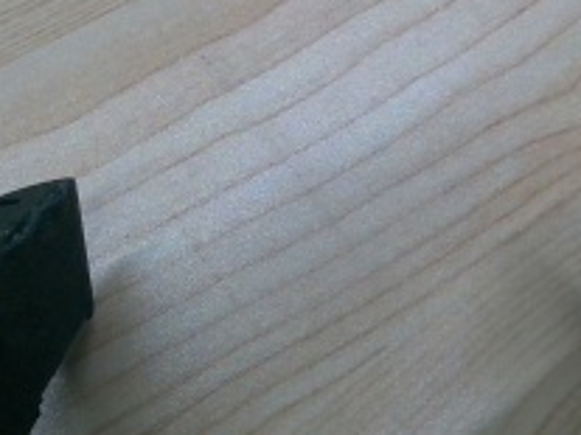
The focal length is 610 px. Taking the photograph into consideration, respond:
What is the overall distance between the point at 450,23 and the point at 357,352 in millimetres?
72

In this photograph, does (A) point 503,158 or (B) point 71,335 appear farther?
(A) point 503,158

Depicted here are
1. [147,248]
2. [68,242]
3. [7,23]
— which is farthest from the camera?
[7,23]

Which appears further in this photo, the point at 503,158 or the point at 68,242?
the point at 503,158

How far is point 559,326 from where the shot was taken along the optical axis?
10.1cm

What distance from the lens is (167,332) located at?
10.0 centimetres

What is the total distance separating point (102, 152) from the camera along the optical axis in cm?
11.4

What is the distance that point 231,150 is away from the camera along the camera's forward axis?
0.115 m

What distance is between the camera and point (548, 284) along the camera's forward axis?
104 millimetres

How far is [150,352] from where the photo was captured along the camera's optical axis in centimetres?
9.9

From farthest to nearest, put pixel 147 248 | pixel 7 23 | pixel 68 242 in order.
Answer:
pixel 7 23 → pixel 147 248 → pixel 68 242

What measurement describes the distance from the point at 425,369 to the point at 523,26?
0.076m

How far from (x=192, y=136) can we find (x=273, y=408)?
5.2 cm

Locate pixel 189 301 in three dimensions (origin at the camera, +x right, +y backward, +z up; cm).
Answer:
(-1.7, -10.3, -1.4)

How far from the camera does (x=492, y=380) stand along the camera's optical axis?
0.319ft

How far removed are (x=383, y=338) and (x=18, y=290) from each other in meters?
0.056

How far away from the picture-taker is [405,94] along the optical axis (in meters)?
0.120

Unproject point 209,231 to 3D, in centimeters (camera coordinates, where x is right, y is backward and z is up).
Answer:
(-1.4, -10.8, -0.3)

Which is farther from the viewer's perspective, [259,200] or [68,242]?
[259,200]

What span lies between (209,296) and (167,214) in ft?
0.056

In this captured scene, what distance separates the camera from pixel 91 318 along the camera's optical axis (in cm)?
10.1

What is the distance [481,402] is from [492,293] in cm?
1.9

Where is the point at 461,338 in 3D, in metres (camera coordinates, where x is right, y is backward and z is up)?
(0.028, -0.100, -0.020)
